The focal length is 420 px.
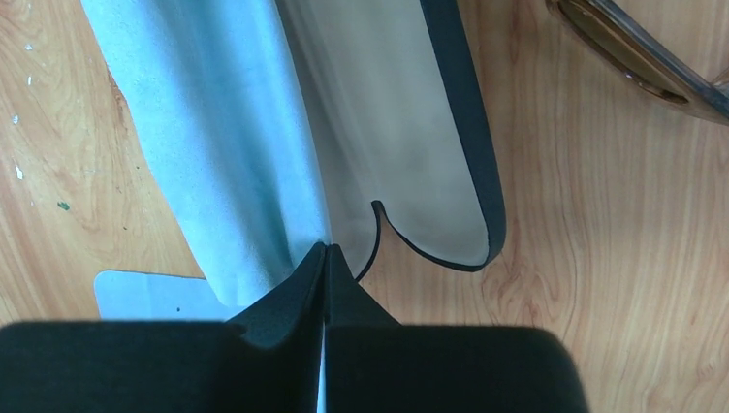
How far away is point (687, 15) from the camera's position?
149mm

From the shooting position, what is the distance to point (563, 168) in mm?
172

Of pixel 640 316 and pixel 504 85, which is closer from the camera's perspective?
pixel 504 85

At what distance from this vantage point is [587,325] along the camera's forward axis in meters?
0.197

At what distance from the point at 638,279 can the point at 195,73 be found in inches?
7.73

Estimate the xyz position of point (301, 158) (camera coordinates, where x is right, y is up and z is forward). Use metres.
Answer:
(-0.022, 0.017, 0.143)

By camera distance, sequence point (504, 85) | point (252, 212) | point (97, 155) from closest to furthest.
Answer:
point (252, 212) → point (504, 85) → point (97, 155)

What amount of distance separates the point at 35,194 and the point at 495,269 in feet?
0.730

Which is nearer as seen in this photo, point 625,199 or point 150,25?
point 150,25

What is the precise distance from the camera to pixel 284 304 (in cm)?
9.1

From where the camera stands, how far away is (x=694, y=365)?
20.1 centimetres

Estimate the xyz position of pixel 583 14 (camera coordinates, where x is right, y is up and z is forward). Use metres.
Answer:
(0.063, 0.056, 0.122)

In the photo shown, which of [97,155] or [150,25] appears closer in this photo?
[150,25]

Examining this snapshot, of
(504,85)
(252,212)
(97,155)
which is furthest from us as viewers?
(97,155)

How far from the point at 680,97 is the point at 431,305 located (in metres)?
0.124

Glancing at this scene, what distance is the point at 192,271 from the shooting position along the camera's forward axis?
0.669 feet

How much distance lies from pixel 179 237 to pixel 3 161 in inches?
3.62

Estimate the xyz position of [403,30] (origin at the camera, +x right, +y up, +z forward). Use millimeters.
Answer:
(15, 66, 156)

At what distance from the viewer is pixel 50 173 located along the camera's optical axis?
0.190m

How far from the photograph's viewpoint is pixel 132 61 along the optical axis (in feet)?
0.384

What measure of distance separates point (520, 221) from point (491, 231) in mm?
61

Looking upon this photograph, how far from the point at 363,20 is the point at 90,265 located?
0.590ft

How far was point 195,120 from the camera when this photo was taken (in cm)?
12.5
